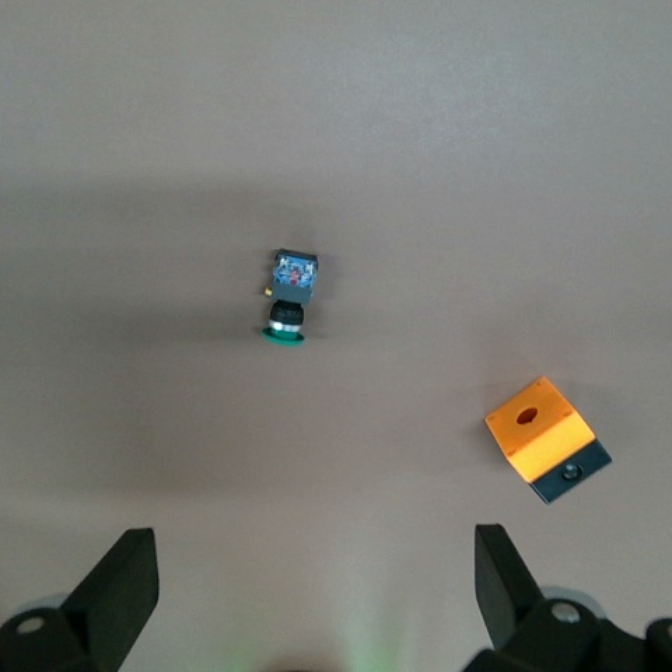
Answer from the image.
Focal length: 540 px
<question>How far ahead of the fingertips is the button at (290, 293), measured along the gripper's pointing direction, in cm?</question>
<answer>30.2 centimeters.</answer>
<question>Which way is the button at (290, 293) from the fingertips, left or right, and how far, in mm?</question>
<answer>38 millimeters to the left.</answer>
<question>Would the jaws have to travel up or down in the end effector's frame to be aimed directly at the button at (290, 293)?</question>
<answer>Up.</answer>
